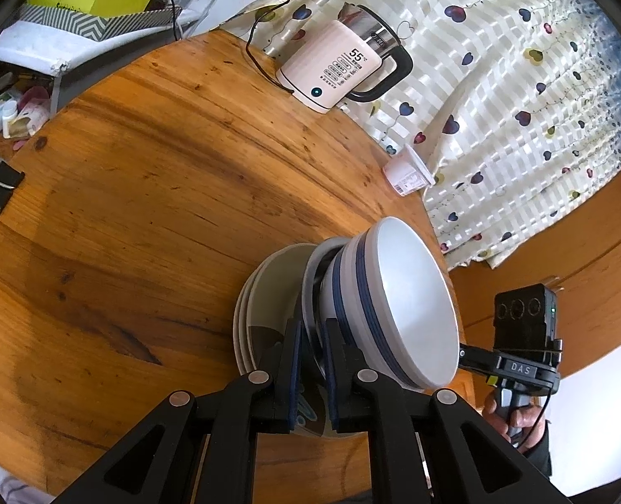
The camera sees the surface at (231,222) at a depth of 201 mm.
The estimated distance from the surface at (196,414) to the surface at (447,137) is 832 mm.
Comparing how far the surface at (119,429) and the surface at (256,54) are from the camera, the farther is the surface at (256,54).
